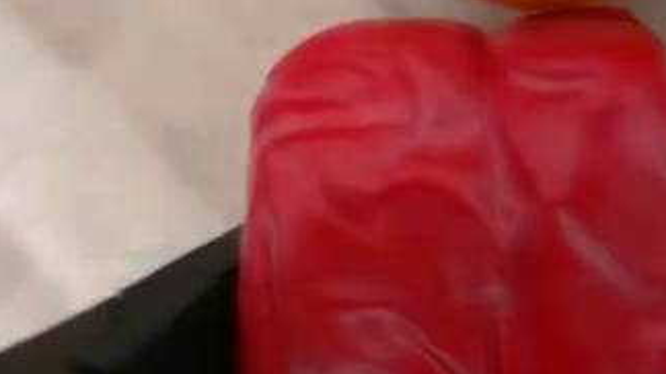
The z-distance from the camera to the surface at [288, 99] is 8.2cm.
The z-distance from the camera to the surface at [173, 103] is 15.4cm.
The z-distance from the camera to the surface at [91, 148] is 16.6cm.
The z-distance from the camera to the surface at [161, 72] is 15.3cm.
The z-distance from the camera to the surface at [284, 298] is 7.8cm.
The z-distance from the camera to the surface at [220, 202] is 15.6cm.
